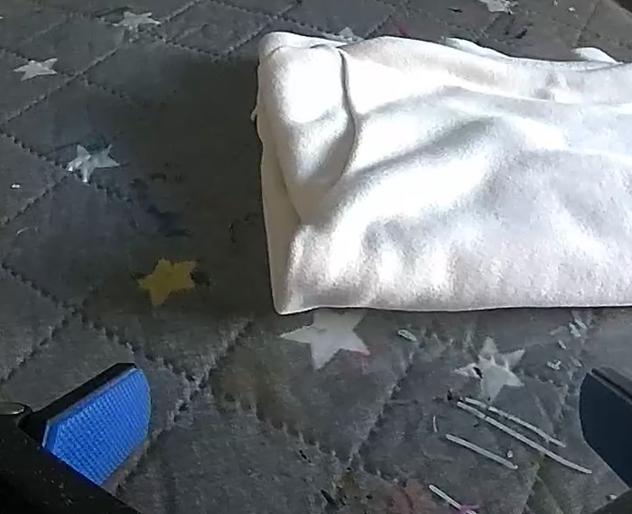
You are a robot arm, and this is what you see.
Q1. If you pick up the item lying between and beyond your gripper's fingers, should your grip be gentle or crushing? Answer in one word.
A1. Gentle

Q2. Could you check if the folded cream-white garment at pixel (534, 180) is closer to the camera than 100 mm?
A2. no

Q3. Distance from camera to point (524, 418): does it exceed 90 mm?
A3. yes

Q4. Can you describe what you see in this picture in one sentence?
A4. A folded white cloth item lies on a grey quilted surface with a star pattern, with the blue-padded fingers of my gripper visible at the lower edges.

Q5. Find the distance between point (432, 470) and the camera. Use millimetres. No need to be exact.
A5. 193

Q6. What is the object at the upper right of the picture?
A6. A folded piece of white fabric

